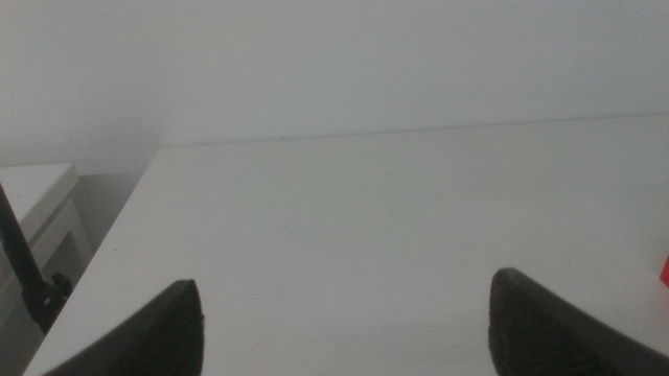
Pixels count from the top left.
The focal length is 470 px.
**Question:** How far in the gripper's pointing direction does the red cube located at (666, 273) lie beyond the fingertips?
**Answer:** 22.0 centimeters

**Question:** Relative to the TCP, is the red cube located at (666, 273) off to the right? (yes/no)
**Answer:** yes

